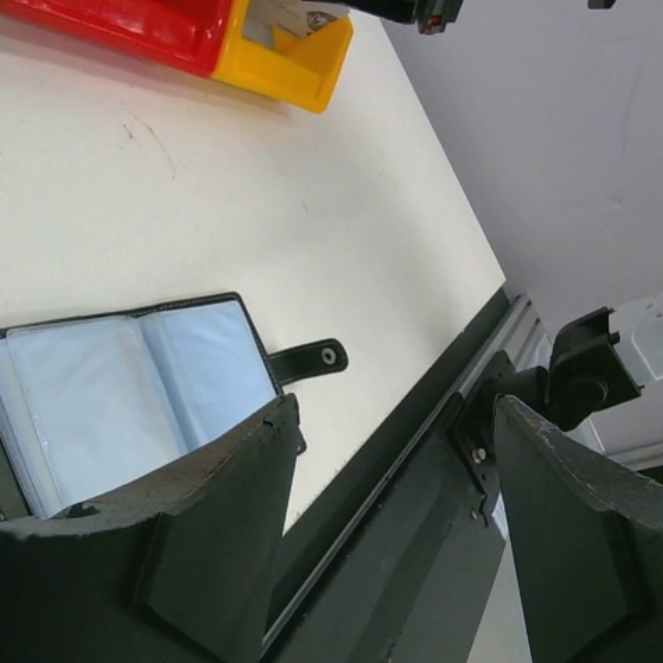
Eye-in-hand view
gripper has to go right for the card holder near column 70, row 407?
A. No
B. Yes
A

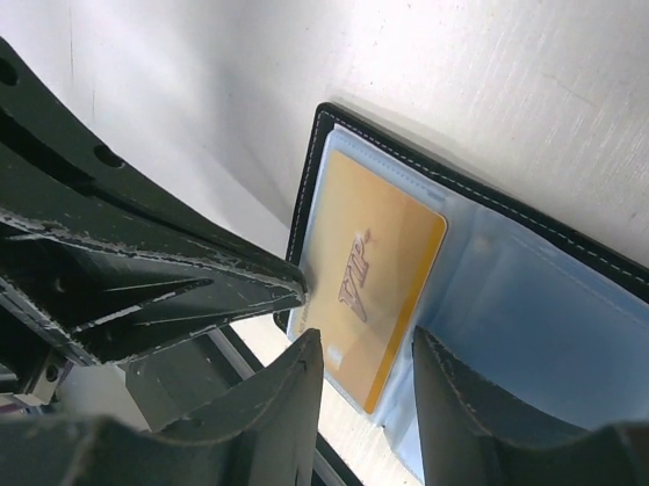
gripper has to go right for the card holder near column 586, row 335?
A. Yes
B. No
A

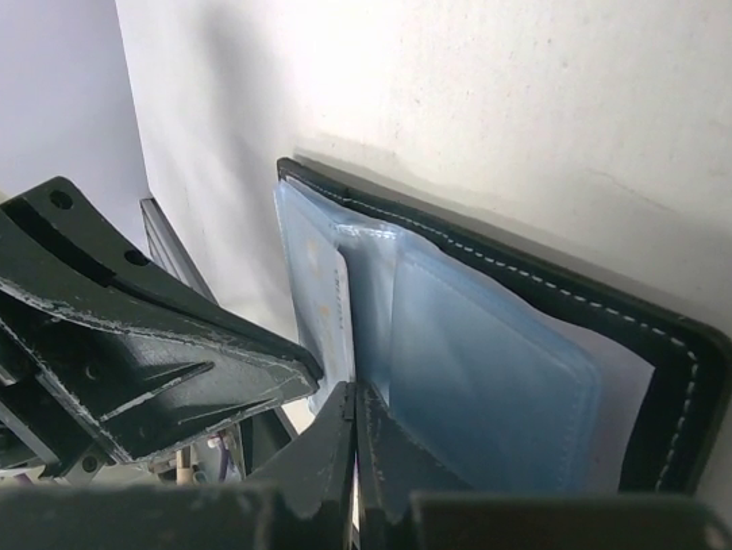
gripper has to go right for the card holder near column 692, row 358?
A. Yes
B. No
A

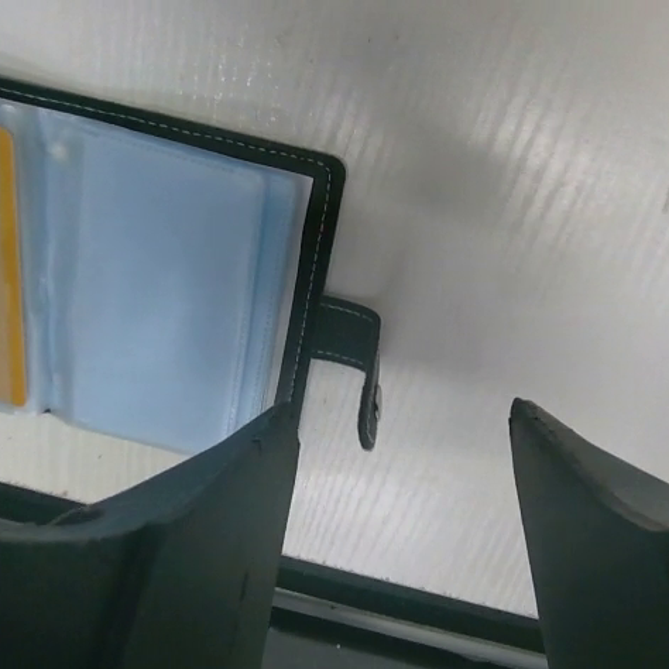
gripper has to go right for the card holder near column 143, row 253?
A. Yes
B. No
B

